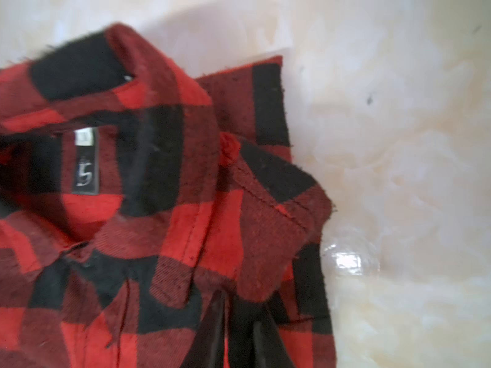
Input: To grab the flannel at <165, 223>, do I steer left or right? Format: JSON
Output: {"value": "left"}
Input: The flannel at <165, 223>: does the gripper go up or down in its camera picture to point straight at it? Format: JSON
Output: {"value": "up"}
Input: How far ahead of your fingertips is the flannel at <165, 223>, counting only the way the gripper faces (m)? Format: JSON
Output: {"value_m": 0.017}
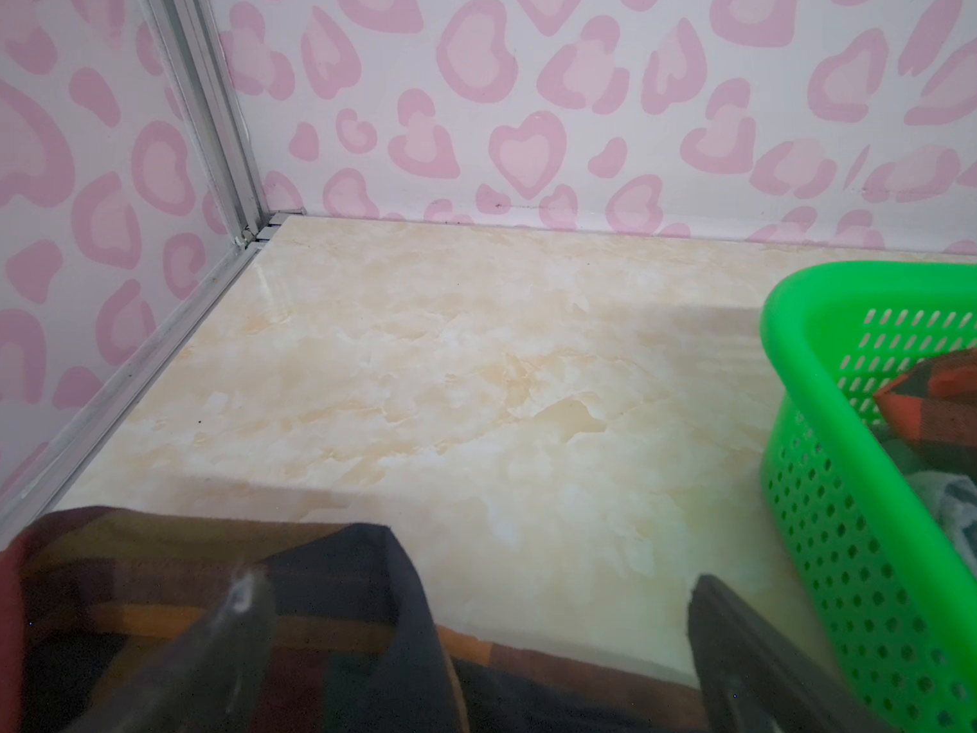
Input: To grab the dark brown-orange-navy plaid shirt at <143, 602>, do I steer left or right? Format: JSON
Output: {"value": "left"}
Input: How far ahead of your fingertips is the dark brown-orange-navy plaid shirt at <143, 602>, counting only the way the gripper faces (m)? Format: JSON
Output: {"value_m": 0.037}
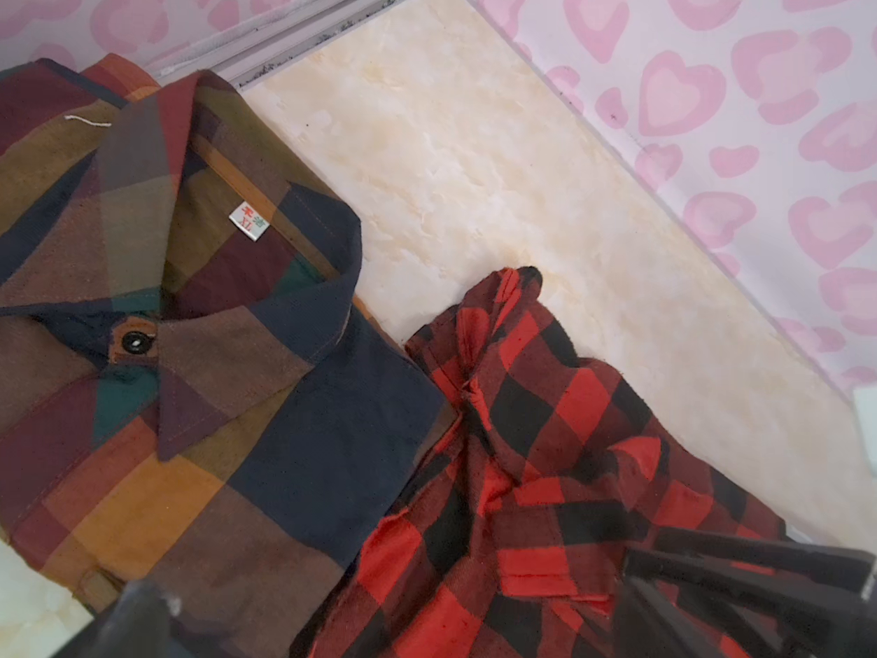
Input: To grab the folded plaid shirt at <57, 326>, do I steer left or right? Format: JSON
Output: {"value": "left"}
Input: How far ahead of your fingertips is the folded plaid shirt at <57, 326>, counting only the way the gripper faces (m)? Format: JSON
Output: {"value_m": 0.134}
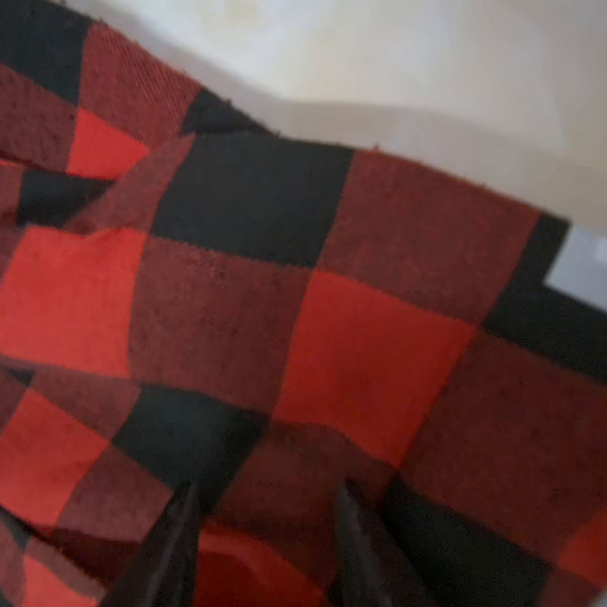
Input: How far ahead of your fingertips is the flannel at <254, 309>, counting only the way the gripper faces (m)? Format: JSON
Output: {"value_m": 0.023}
